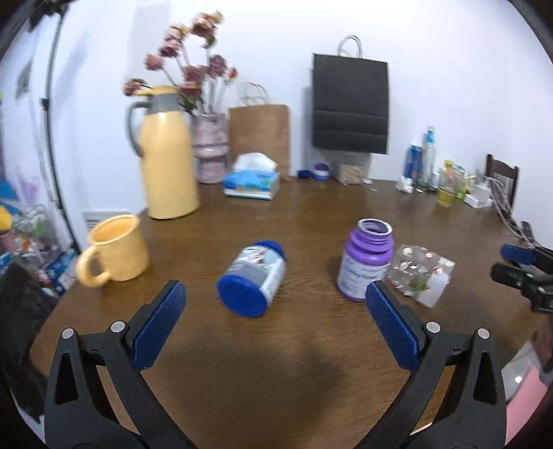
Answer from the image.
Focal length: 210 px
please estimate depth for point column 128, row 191 82.4 cm
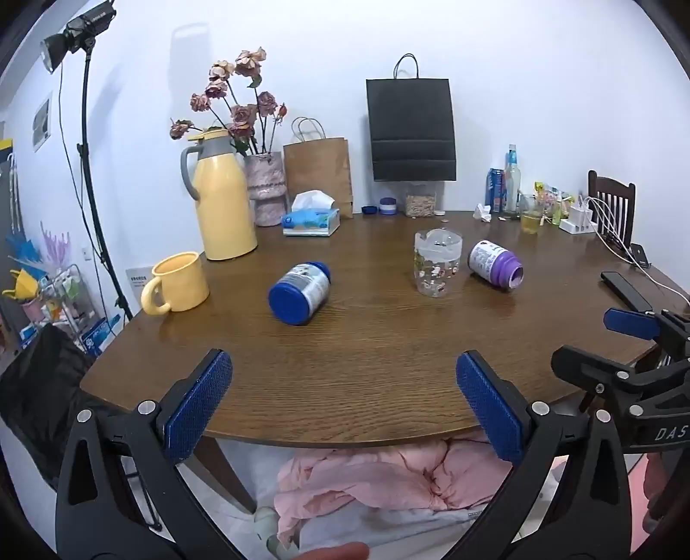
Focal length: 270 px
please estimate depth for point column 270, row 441 20.1 cm
